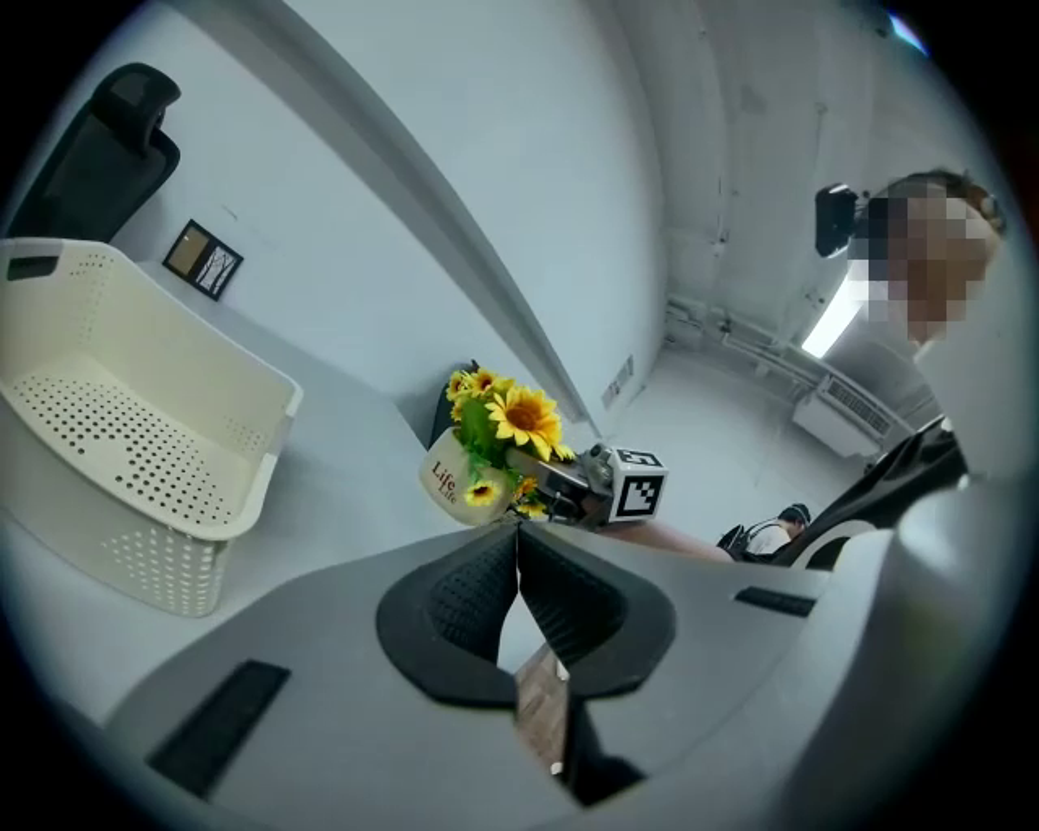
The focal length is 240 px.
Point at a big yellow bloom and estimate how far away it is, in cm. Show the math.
Location: (525, 416)
Edges: (493, 401), (560, 434)
Span in the image = sqrt((560 - 493)**2 + (434 - 401)**2) = 75 px
Real span ~ 8.1 cm
Distance = focal length * real span / span in the image = 240 * 8.1 / 75 = 25.9 cm
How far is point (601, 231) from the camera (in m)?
1.097
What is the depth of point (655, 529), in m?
0.269
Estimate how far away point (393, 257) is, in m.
0.712
